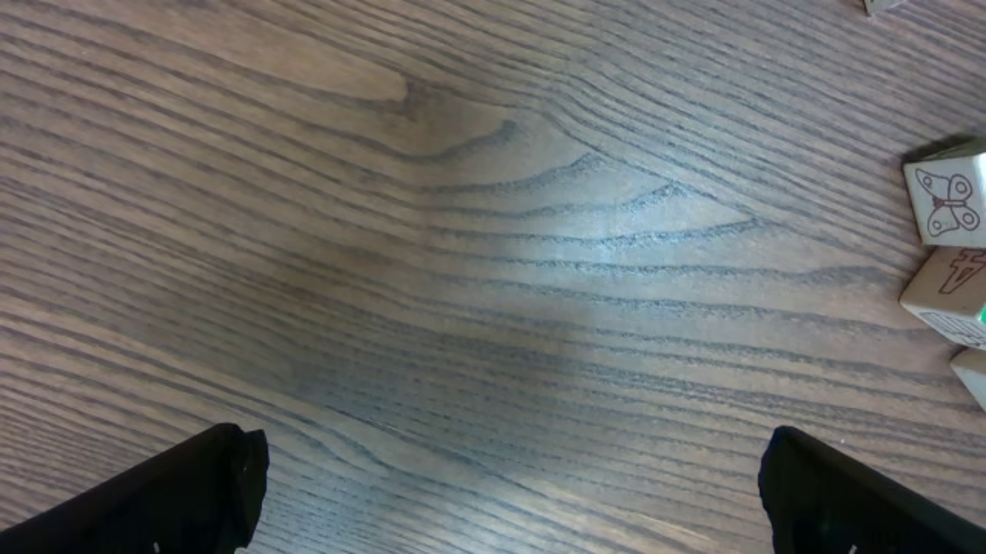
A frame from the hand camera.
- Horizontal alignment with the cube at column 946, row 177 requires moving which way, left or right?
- right
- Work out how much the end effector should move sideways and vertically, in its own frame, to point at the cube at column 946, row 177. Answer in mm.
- 149 mm right and 31 mm up
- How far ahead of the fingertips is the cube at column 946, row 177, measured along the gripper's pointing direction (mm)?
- 90 mm
